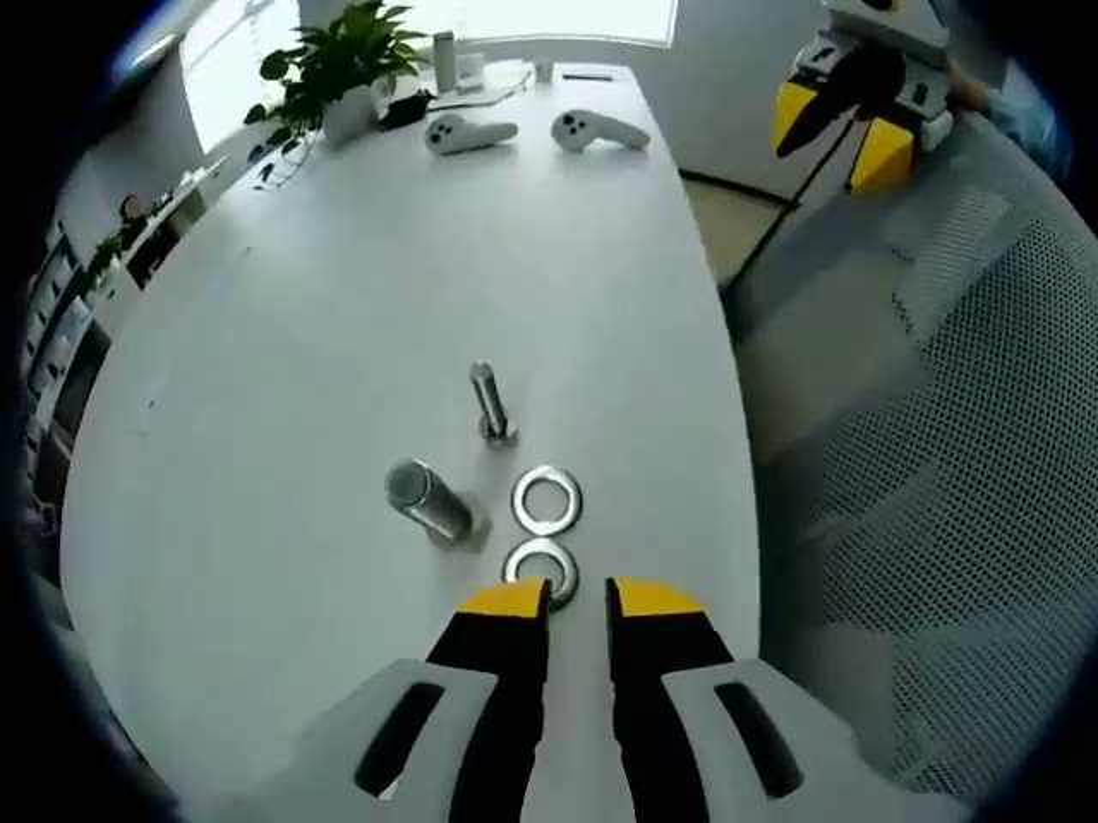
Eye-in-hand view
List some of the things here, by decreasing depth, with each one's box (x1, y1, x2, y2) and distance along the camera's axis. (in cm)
white game controller: [551, 110, 650, 153], 37.4 cm
white game controller: [425, 113, 518, 156], 36.9 cm
metal washer: [511, 465, 582, 537], 18.4 cm
thin metal bolt: [470, 362, 516, 446], 18.1 cm
metal washer: [501, 537, 580, 612], 15.6 cm
thin metal bolt: [386, 460, 474, 542], 11.2 cm

